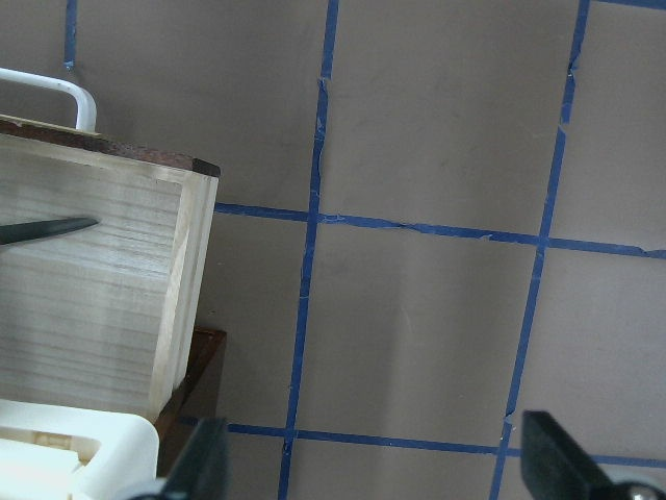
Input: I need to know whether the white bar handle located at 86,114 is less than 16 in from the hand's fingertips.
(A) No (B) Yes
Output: B
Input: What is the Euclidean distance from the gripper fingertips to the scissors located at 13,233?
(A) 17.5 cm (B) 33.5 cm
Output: B
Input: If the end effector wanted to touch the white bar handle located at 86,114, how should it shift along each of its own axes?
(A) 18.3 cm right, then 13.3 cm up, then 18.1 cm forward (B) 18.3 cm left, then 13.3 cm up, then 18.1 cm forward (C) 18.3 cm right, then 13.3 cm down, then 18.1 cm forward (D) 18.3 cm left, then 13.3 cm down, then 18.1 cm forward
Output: B
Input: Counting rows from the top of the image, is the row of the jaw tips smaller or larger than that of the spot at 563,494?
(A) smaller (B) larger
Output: A
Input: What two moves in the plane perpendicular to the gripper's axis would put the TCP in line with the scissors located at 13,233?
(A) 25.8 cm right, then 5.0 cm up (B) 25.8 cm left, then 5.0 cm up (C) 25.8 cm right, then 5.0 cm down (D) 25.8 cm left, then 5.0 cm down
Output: B
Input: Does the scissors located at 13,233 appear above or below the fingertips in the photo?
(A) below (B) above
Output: B
